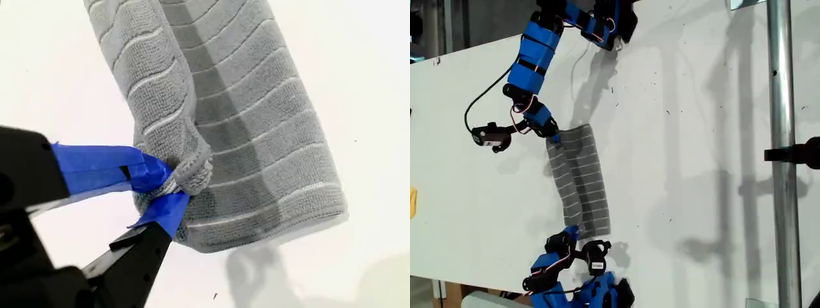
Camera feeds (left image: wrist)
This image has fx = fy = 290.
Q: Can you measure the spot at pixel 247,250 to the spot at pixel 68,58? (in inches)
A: 9.9in.
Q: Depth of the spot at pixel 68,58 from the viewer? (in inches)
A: 11.5in.
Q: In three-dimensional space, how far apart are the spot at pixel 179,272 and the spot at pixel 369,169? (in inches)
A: 5.9in.
